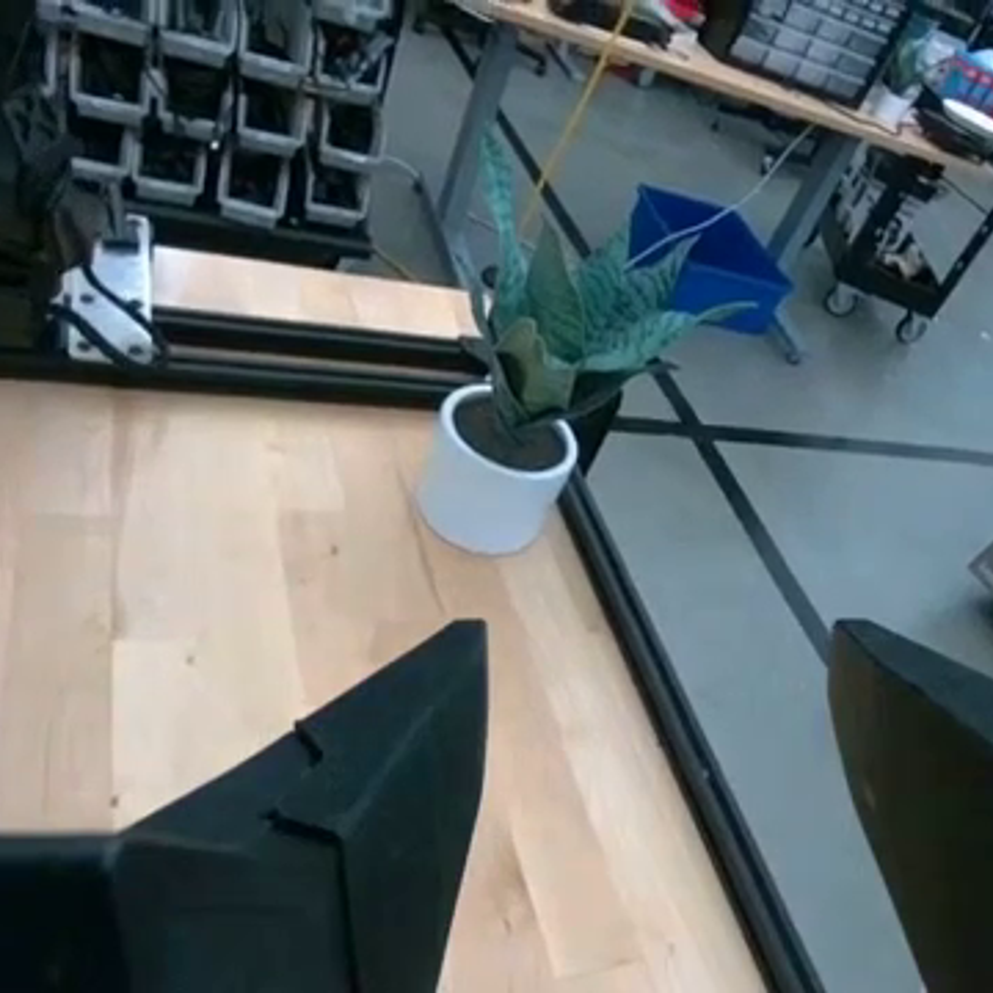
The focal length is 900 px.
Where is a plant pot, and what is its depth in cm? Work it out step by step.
Pixel: (484, 500)
Edges: (434, 445), (552, 507)
Apparent size = √((552 - 434)² + (507 - 445)²) = 133 px
Real size ≈ 8.7 cm
Depth = focal length · real size / apparent size = 900 · 8.7 / 133 = 58.9 cm
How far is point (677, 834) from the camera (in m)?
0.50
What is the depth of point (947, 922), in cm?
7.9
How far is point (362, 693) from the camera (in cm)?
8.3
